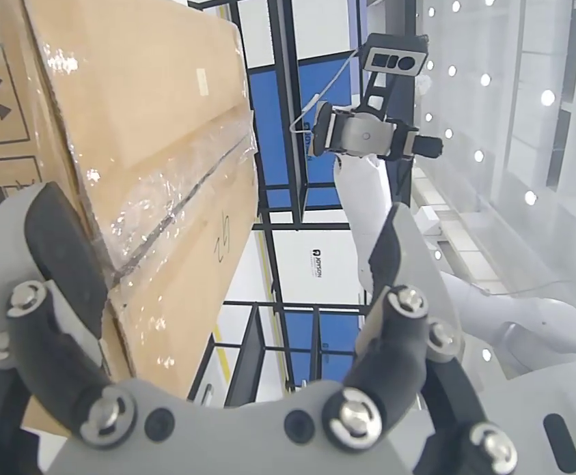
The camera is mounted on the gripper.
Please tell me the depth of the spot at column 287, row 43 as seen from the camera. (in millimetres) ~1103 millimetres.
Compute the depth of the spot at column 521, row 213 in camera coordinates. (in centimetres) ~467.5 centimetres.
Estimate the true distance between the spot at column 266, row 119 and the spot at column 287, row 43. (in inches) ~79.8 inches.
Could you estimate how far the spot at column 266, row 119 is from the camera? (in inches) ~120.9 inches.
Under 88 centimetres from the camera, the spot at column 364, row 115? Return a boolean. True
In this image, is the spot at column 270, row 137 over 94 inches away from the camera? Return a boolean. True
